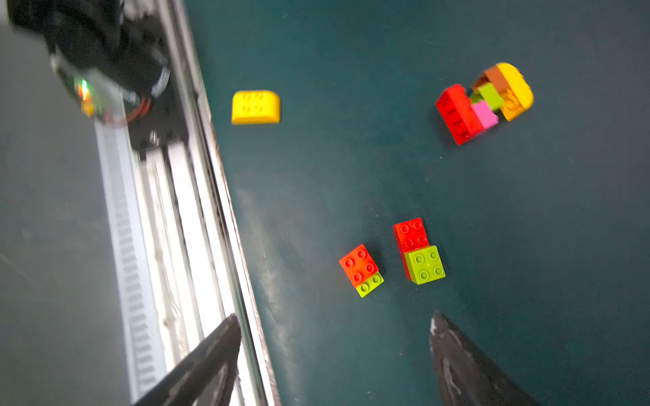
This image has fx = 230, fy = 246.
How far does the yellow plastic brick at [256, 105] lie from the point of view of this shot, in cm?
30.4 centimetres
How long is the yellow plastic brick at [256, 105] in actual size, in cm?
6.3 centimetres
